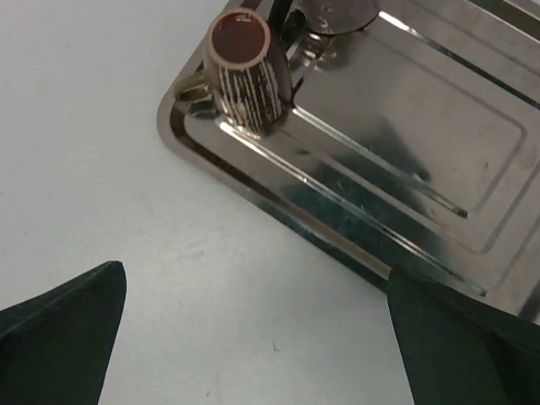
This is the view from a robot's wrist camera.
What is the 3D position of the dark brown mug relative to the camera, given as x, y, z in millimetres with axes x right, y up, z backward? (-12, 91, -281)
